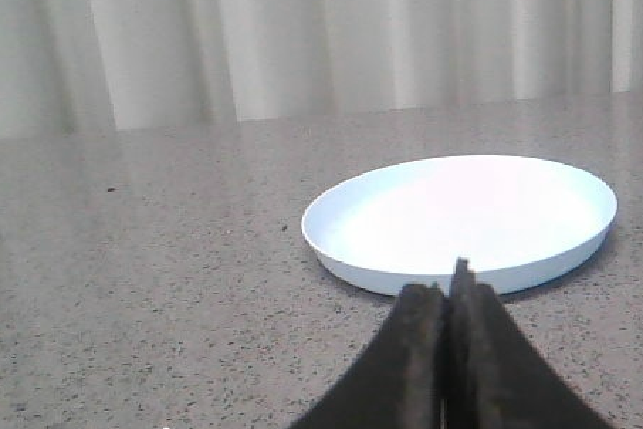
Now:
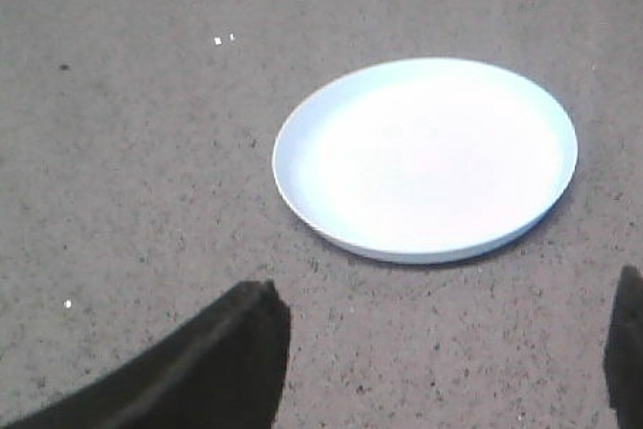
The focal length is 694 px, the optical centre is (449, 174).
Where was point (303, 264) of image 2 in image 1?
[324, 308]
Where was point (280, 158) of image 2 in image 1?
[309, 222]
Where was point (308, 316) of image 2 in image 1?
[327, 346]
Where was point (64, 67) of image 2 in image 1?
[110, 189]
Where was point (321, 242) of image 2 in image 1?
[347, 290]
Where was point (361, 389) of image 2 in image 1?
hidden
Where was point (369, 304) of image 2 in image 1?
hidden
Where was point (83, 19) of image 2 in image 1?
[136, 161]
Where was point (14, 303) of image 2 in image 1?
[12, 345]
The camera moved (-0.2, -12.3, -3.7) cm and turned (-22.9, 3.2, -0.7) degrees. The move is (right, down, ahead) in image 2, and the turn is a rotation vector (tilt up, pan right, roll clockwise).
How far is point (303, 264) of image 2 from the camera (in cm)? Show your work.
In image 1: (324, 308)
Lens distortion: small
With the camera's turn undone = (324, 308) rotated by (22.9, -3.2, 0.7) degrees = (283, 25)
Disparity in y = 25 - 264 = -239 px
Pixels from centre = 25 - 174 = -149 px
Depth = (focal length · move down - pixels from centre · move ahead) / disparity = (694 · (-12.3) - (-149) · (-3.7)) / (-239) = (-8536.2 - 551.3) / (-239) = -9087.5 / (-239) = 38.0 cm
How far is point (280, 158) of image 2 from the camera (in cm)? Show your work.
In image 1: (309, 222)
Lens distortion: small
With the camera's turn undone = (309, 222) rotated by (22.9, -3.2, 0.7) degrees = (260, -68)
Disparity in y = -68 - 158 = -226 px
Pixels from centre = -68 - 174 = -242 px
Depth = (focal length · move down - pixels from centre · move ahead) / disparity = (694 · (-12.3) - (-242) · (-3.7)) / (-226) = (-8536.2 - 895.4) / (-226) = -9431.6 / (-226) = 41.7 cm
